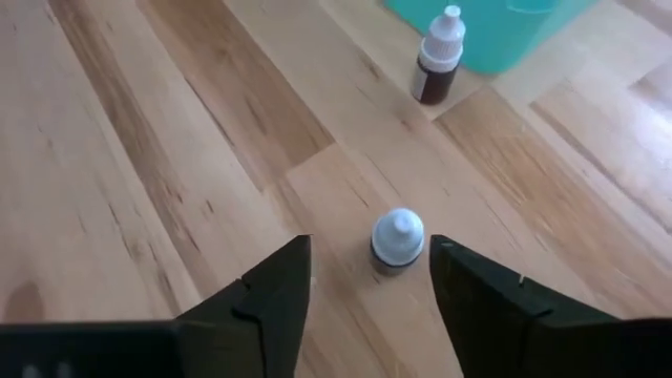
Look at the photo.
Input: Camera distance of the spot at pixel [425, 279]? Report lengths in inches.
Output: 5.5in
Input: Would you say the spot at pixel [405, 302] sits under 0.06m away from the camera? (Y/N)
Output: N
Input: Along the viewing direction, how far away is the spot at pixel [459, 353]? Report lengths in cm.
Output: 8.5cm
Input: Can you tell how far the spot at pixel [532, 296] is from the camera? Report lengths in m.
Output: 0.065m
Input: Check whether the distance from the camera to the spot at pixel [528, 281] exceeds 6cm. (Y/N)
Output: Y
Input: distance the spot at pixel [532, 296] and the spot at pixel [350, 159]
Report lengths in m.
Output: 0.109m
